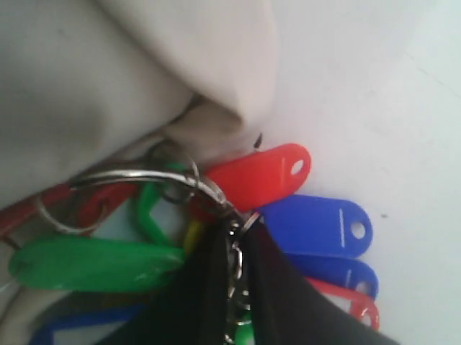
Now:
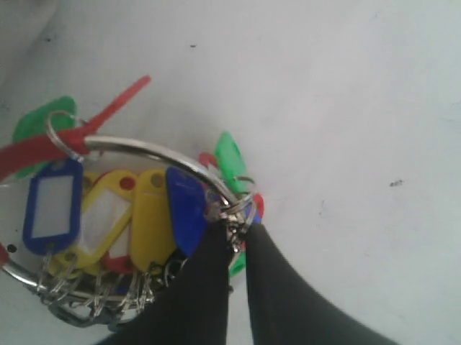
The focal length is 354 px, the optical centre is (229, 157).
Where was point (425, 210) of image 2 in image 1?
out of view
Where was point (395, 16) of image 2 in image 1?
out of view
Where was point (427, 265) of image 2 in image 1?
out of view
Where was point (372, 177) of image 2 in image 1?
out of view
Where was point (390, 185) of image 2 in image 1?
out of view
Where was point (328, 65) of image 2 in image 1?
out of view
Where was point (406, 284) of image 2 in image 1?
out of view
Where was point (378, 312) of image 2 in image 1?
out of view
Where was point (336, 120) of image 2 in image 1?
out of view
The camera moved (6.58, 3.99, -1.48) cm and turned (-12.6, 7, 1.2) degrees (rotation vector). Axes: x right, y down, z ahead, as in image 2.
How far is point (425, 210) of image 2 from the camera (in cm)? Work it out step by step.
Same point in image 1: out of view, so can't triangulate
Depth ≈ 20.1 cm
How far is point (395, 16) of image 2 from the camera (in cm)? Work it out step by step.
Same point in image 1: out of view, so can't triangulate
Depth ≈ 17.7 cm
